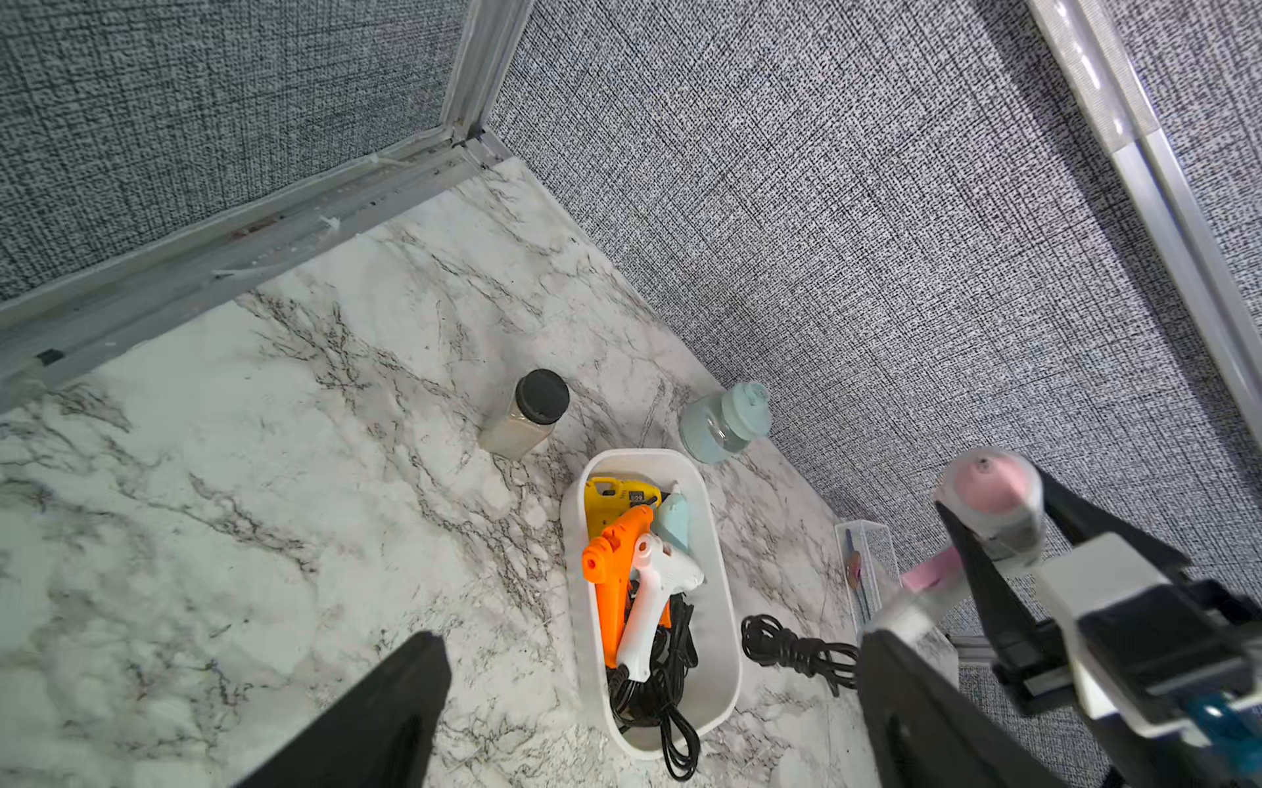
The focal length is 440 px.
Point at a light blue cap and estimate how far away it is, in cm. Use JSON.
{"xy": [750, 410], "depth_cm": 52.3}
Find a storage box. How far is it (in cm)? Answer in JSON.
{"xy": [724, 614], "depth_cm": 46.0}
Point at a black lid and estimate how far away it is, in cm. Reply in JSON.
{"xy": [533, 409], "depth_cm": 35.4}
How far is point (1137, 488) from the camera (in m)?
0.561
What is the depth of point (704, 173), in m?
0.540
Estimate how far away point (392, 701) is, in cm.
7.9
